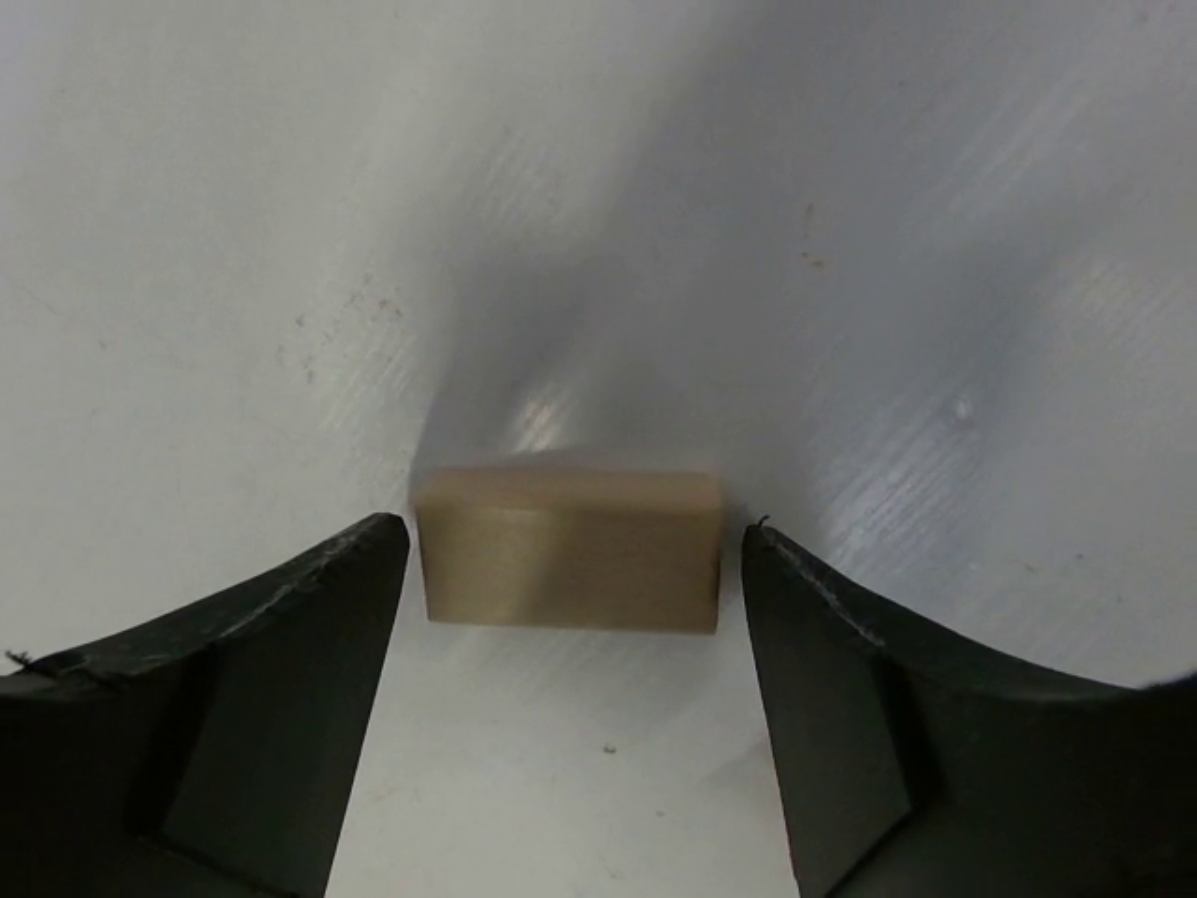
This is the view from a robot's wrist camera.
How long is it, the tan block? A rough figure will do.
Answer:
6 cm
What's the distance to the tan block from the camera position? A rough figure will do.
Answer:
14 cm
What's the grasp width for the tan block? A rough figure will do.
Answer:
3 cm
